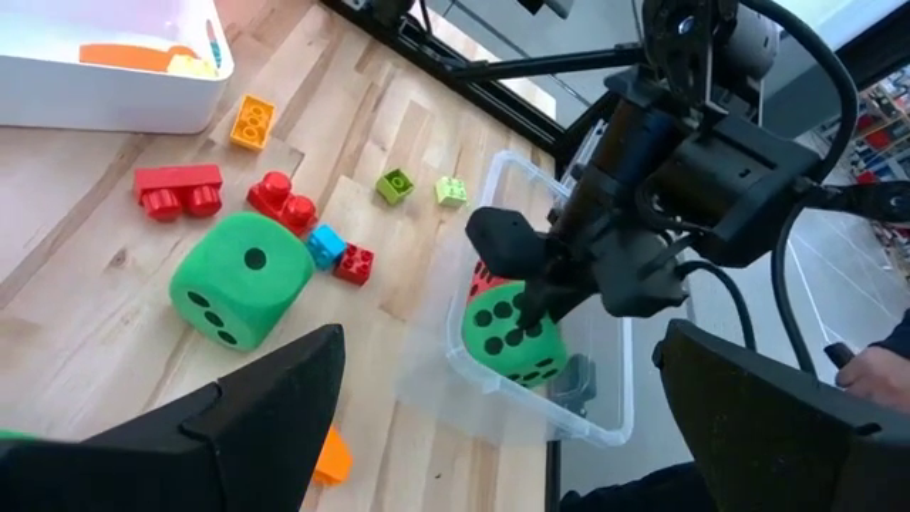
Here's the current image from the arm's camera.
The side of the gripper that the blue block at (x=327, y=246) is on is the left.
